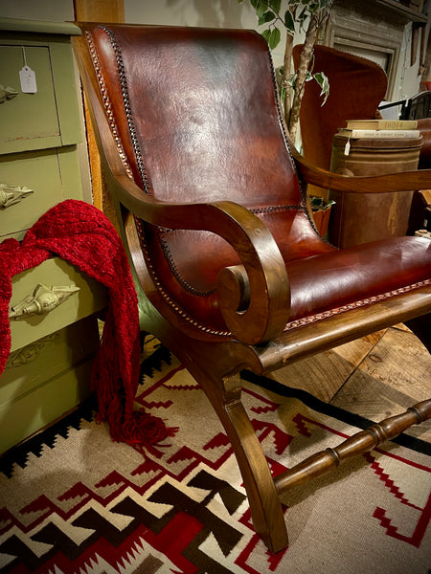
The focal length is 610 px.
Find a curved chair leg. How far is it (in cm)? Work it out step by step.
Location: (247, 459)
Edge pixels: (213, 375), (282, 549)
Apparent span = sqrt((282 - 213)^2 + (549 - 375)^2) = 187 px
True span ≈ 41.4 cm
Depth = focal length * true span / apparent span = 610 * 41.4 / 187 = 135.0 cm
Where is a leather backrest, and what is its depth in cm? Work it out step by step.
Location: (196, 113)
Edge pixels: (106, 25), (298, 203)
Apparent span = sqrt((298 - 106)^2 + (203 - 25)^2) = 262 px
True span ≈ 72.5 cm
Depth = focal length * true span / apparent span = 610 * 72.5 / 262 = 168.8 cm
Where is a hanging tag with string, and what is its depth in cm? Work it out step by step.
Location: (27, 77)
Edge pixels: (22, 46), (30, 93)
Apparent span = sqrt((30 - 22)^2 + (93 - 46)^2) = 48 px
True span ≈ 11.1 cm
Depth = focal length * true span / apparent span = 610 * 11.1 / 48 = 141.1 cm
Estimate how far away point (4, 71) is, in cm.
136.6
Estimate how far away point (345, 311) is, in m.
1.31
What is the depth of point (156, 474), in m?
1.54
